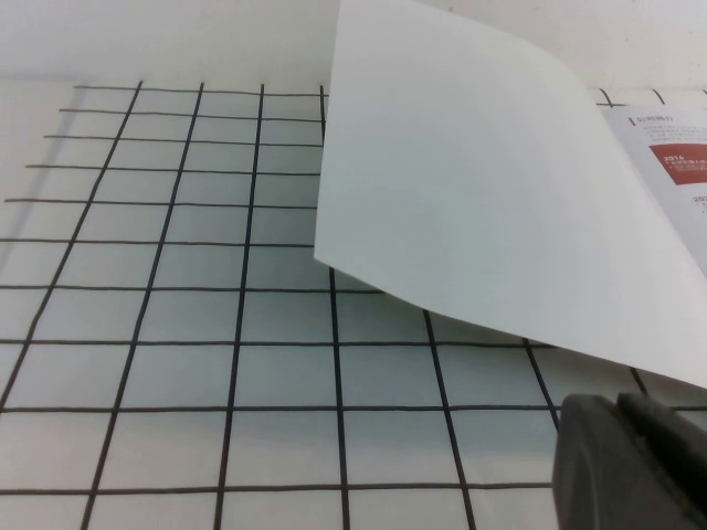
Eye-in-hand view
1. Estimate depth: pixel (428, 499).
27.6 centimeters
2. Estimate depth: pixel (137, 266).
37.6 centimeters
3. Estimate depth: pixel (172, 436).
29.2 centimeters
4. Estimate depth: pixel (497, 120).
36.8 centimeters
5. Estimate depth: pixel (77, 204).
41.8 centimeters
